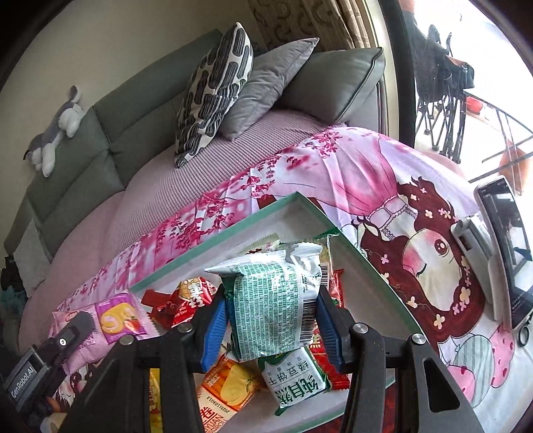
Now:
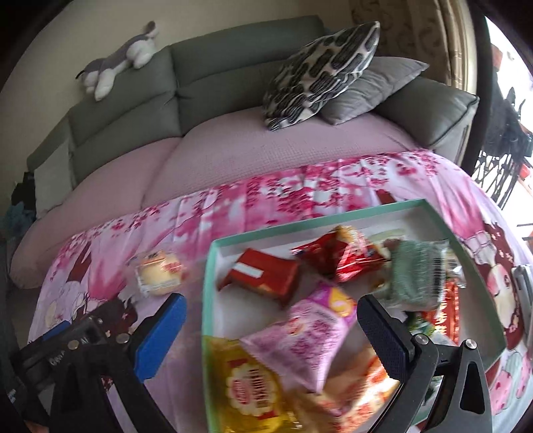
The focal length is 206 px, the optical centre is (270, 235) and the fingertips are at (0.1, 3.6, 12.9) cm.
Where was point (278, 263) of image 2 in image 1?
[161, 299]
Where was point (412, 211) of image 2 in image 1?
[288, 209]
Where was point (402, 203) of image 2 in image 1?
[273, 205]
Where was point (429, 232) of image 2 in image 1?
[309, 226]
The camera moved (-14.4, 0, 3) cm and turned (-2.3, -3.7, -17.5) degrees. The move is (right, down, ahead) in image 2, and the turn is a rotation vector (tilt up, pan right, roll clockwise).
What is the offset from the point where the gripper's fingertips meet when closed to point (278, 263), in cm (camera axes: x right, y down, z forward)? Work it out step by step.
Match in image 1: (161, 299)
Lens distortion: too large to triangulate
Estimated depth ≈ 20.0 cm
Right of the camera = (x − centre x) × depth / focal length = (278 − 270) × 20.0 / 206 = 0.8 cm
Down from the camera = (y − centre y) × depth / focal length = (263 − 235) × 20.0 / 206 = 2.7 cm
Offset = (right, down, depth) − fingertips = (0.8, 2.7, 20.0) − (0.1, 3.6, 12.9) = (0.7, -0.9, 7.1) cm
Between the fingers? no
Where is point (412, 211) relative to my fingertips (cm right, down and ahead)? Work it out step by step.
Match in image 1: (288, 209)
Lens distortion: too large to triangulate
Estimated depth ≈ 23.1 cm
Right of the camera ≈ 19.5 cm
Down from the camera ≈ -3.2 cm
Offset = (right, down, depth) − fingertips = (19.5, -3.2, 23.1) − (0.1, 3.6, 12.9) = (19.4, -6.8, 10.2) cm
Between the fingers? no
